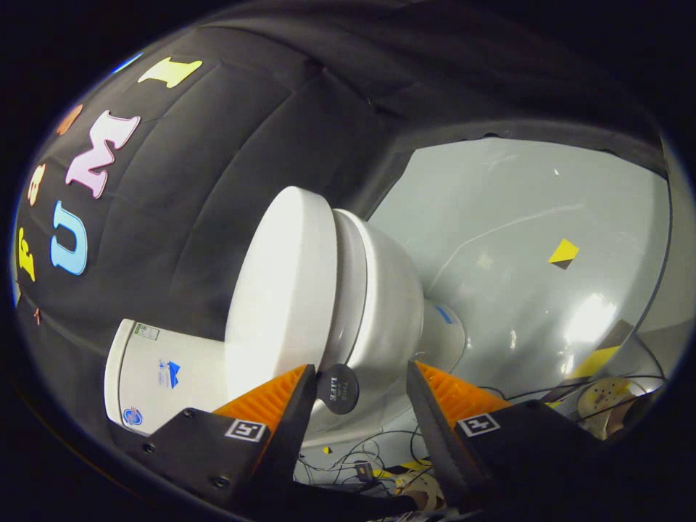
Pixel <327, 168> vs pixel <222, 383>: how much deeper into the scene is the first? (Unit: cm)
Answer: Around 40.8 centimeters.
Pixel <272, 133> vs the pale grey glossy floor at <514, 239>: how much deeper into the scene is the first? (Unit: cm)
Answer: Around 26.0 centimeters.
Pixel <427, 134> vs pixel <468, 292>: how much deeper into the scene is the first? (Unit: cm)
Answer: Around 28.4 centimeters.
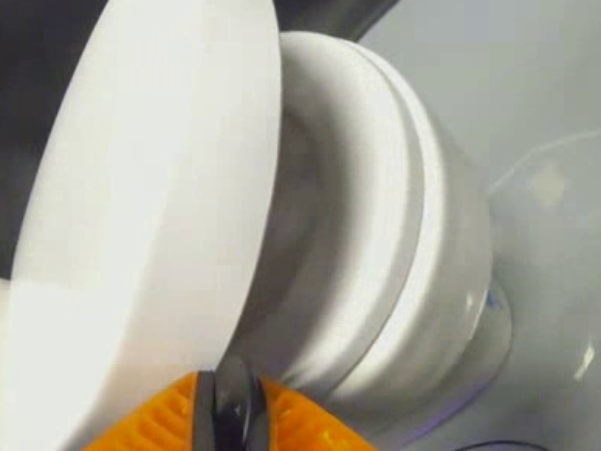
Pixel <6, 138> vs pixel <154, 414>: how much deeper into the scene is the first? (Unit: cm)
Answer: Around 60.8 centimeters.
Pixel <479, 84> vs pixel <530, 391>: how much deeper into the scene is the first? (Unit: cm)
Answer: Around 17.1 centimeters.
Pixel <30, 115> vs pixel <597, 341>: how much deeper into the scene is the first? (Unit: cm)
Answer: Around 32.7 centimeters.
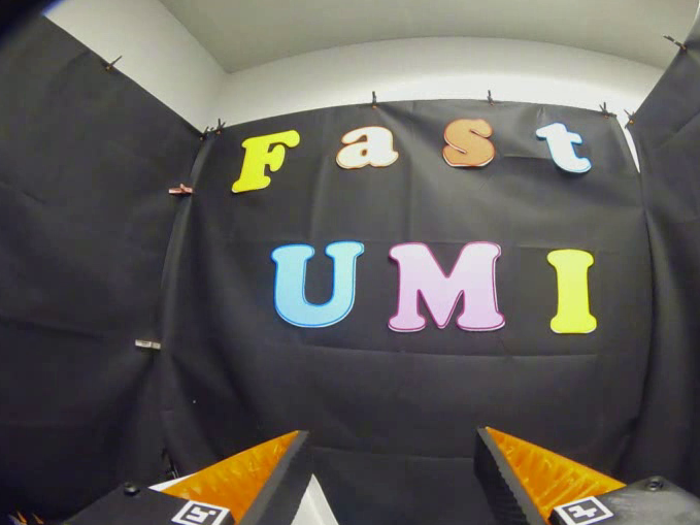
Pixel <393, 158> vs pixel <685, 286>: how much deeper into the scene is the first? (Unit: cm)
Answer: Around 61.7 centimeters.
Pixel <204, 189> vs pixel <423, 239>: how much deeper into the scene is the first? (Unit: cm)
Answer: Around 43.0 centimeters.
Pixel <175, 447> vs pixel <562, 357>: how much deeper into the scene is the first? (Unit: cm)
Answer: Around 19.8 centimeters.
